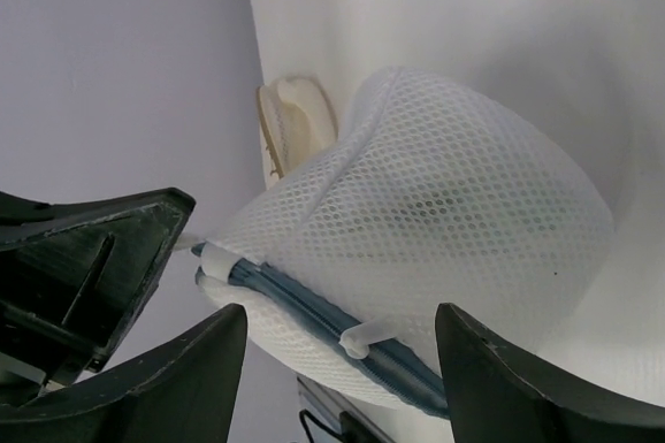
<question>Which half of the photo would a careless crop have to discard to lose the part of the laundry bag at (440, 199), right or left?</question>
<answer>Right</answer>
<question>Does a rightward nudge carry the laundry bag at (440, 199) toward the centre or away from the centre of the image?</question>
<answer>Away from the centre</answer>
